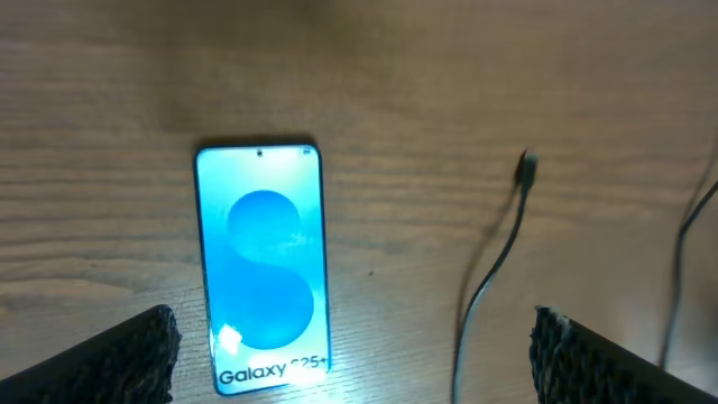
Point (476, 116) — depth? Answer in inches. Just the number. 10.6
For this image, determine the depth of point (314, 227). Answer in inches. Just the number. 9.1
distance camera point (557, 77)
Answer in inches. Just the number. 11.3
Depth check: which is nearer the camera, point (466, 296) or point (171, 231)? point (171, 231)
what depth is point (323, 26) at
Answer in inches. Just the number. 9.1
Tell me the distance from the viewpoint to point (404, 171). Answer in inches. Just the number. 10.1
